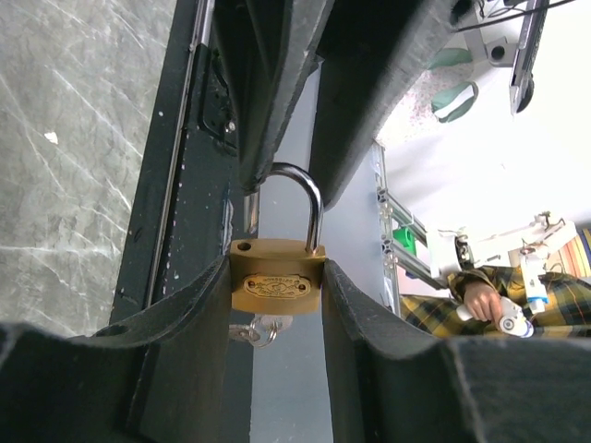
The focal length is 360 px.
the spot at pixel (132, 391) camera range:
5.5 centimeters
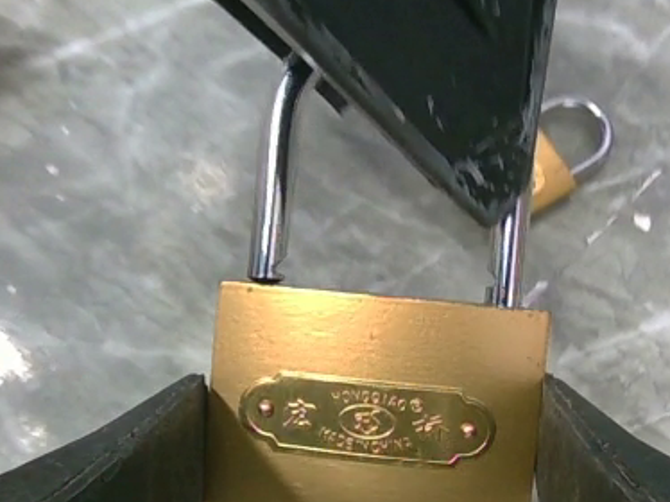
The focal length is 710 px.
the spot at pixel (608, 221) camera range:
24.3 centimeters
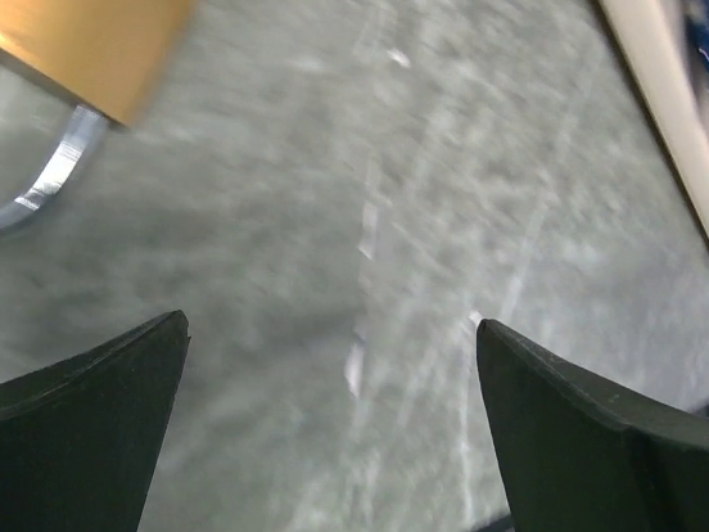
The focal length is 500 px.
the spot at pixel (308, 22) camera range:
18.9 centimeters
